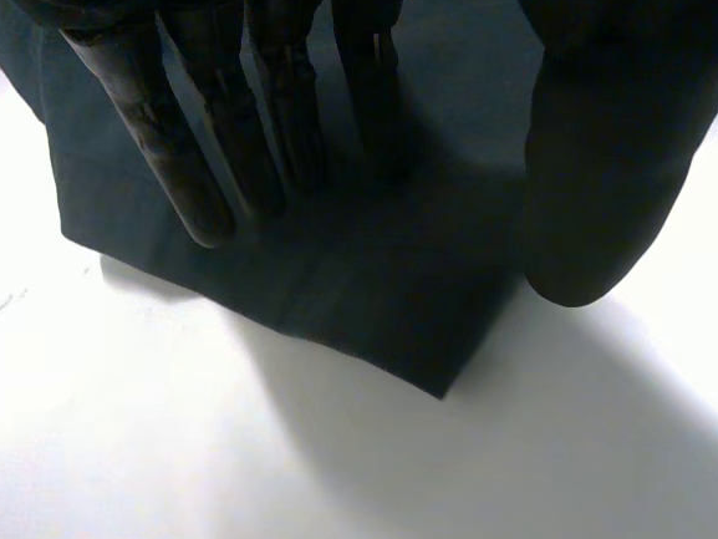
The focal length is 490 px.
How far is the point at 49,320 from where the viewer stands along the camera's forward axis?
0.207 metres

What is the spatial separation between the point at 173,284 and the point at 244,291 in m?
0.036

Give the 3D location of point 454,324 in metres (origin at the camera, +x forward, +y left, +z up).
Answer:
(0.142, -0.028, -0.016)

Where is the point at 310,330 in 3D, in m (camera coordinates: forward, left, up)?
(0.160, 0.016, -0.020)

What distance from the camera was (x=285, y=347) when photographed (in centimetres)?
16.3

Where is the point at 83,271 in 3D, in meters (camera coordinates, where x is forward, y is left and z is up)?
(0.223, 0.126, -0.001)

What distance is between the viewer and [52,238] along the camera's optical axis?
258 mm

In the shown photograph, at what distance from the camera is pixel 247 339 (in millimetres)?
169

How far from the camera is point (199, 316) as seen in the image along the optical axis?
18.0 centimetres

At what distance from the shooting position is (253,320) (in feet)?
0.566

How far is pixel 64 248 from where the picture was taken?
0.806 feet

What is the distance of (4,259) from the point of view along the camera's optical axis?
0.870 ft

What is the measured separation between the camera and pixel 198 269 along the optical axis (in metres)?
0.185
